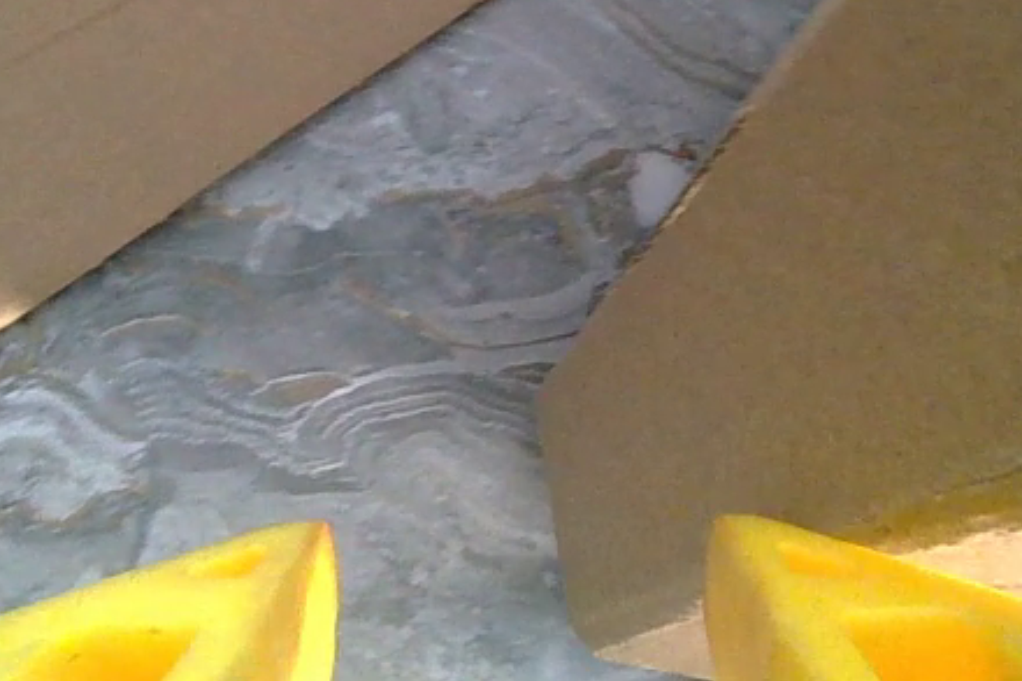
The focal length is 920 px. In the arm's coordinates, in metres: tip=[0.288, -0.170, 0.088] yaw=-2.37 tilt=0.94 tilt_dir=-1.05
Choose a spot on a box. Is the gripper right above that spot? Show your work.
Box: at (934, 312)
Where the gripper would land: (380, 611)
Error right in the picture ≈ 0.025 m
Error up in the picture ≈ 0.017 m
Picture right, in the arm's axes = (cos(yaw), sin(yaw)) = (cos(-2.37), sin(-2.37)) = (-0.717, -0.697)
Picture up, in the arm's axes = (-sin(yaw), cos(yaw)) = (0.697, -0.717)
Move = error right × picture right + error up × picture up = 0.025 × (-0.717, -0.697) + 0.017 × (0.697, -0.717) = (-0.006, -0.030) m
New position = tip + move = (0.288, -0.170) + (-0.006, -0.030) = (0.282, -0.200) m
Length of the move = √((-0.006)² + (-0.030)²) = 0.031 m
Lined up (within 0.02 m)? 0.031 ≥ 0.02, so no
